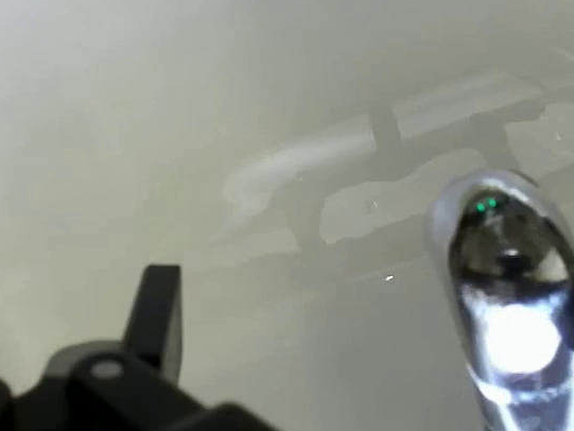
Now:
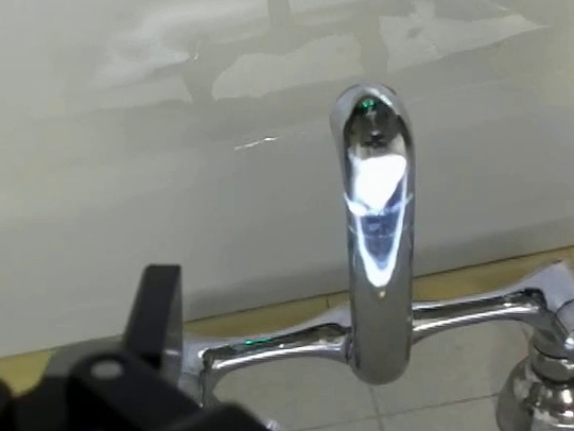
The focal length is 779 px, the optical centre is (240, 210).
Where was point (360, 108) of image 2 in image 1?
[473, 214]
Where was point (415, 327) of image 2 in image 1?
out of view
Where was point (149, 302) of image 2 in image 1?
on the gripper
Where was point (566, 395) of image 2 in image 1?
out of view
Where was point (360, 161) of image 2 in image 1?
[492, 310]
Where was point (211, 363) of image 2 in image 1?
out of view
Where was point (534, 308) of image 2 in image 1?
out of view
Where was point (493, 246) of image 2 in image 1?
out of view
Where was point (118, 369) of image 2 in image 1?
on the gripper
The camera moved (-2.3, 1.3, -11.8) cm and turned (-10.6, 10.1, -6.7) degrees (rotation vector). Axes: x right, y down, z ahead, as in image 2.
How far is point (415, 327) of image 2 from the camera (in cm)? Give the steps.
In image 1: out of view, so can't triangulate
Depth by eye ≈ 37.2 cm
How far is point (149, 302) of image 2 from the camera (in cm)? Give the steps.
In image 1: it moves with the camera, so can't triangulate
Depth by eye ≈ 13.9 cm
